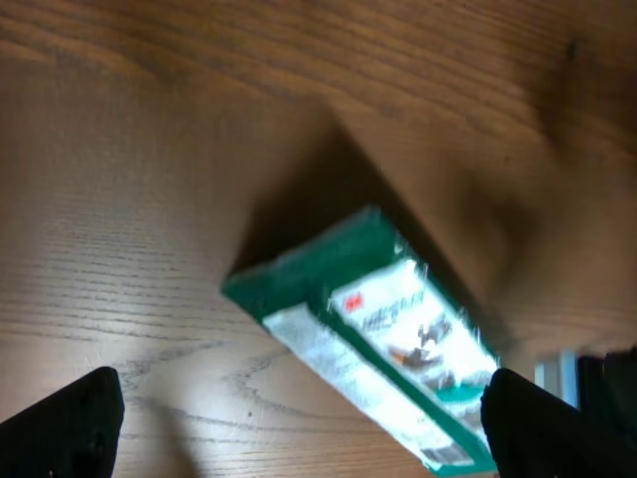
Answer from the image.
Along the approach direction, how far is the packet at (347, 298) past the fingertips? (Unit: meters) approx. 0.171 meters
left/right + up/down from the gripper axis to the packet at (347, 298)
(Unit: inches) 1.3 inches to the right, then 3.5 inches down
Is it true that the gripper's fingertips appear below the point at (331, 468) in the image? no
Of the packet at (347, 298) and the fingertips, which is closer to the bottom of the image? the fingertips
